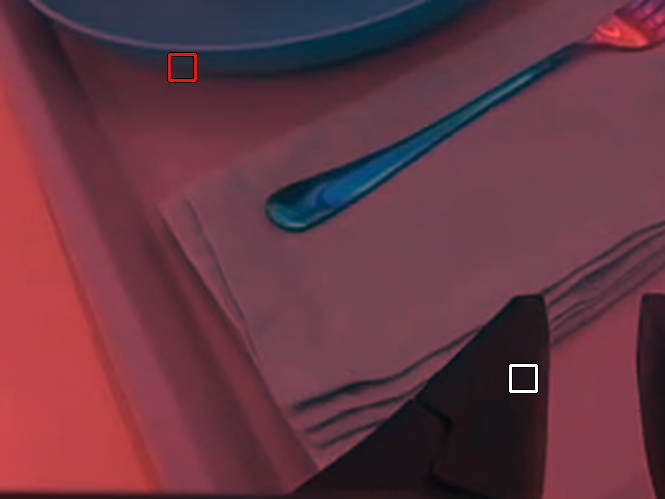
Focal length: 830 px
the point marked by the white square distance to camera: 3 inches
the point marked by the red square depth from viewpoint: 13 inches
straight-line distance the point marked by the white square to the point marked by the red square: 10 inches
